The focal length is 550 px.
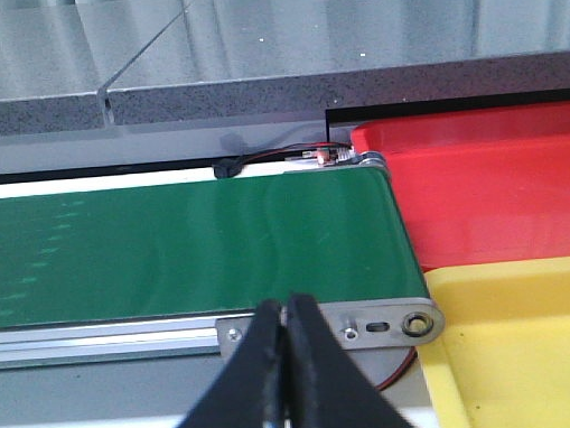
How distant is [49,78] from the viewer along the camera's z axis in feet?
1.986

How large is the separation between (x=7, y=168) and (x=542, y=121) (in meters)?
0.575

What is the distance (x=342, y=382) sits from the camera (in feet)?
0.265

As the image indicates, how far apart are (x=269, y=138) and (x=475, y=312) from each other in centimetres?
31.3

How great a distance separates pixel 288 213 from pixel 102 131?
310 millimetres

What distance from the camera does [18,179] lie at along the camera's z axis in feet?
2.024

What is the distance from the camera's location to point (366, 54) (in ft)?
1.897

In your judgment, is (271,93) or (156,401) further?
(271,93)

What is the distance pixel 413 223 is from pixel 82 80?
1.258ft

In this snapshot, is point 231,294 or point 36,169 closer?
point 231,294

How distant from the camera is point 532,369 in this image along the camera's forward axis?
0.322 m

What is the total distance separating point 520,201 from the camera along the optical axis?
1.568 feet

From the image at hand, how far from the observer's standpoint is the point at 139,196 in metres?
0.405

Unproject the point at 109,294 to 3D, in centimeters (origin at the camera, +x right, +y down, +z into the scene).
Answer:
(-9.8, 4.4, 30.9)

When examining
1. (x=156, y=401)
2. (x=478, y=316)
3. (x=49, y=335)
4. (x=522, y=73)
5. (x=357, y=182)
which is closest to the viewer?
(x=49, y=335)

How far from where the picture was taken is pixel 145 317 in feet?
0.954

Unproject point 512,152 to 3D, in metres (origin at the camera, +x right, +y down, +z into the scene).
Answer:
(0.228, -0.061, 0.556)

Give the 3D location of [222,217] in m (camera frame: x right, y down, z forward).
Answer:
(-0.042, 0.003, 0.367)

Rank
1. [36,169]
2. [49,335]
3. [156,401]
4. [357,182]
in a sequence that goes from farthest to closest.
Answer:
1. [36,169]
2. [357,182]
3. [156,401]
4. [49,335]

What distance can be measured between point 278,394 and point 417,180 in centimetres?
46.6

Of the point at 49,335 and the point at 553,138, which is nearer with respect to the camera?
the point at 49,335

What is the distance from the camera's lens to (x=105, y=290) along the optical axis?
1.025 feet

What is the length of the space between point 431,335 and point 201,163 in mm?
382
